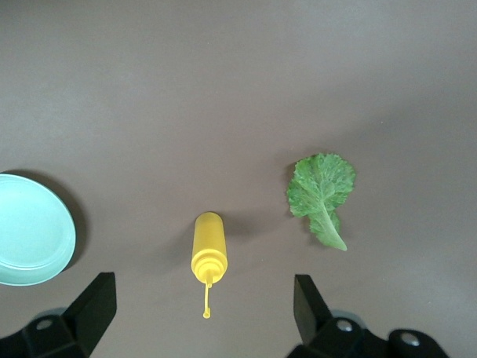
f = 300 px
<question>In centimeters, what are the coordinates of the green lettuce leaf in a camera-aligned frame (x right, y down, z forward) whose origin is the gripper's fingertip point?</question>
<answer>[16.5, -3.5, 33.5]</answer>
<question>Give the vector from the gripper fingertips to the yellow squeeze bottle in centimeters, in the camera frame with x right, y down, z forward.</question>
<answer>[-1.3, 5.5, 22.0]</answer>
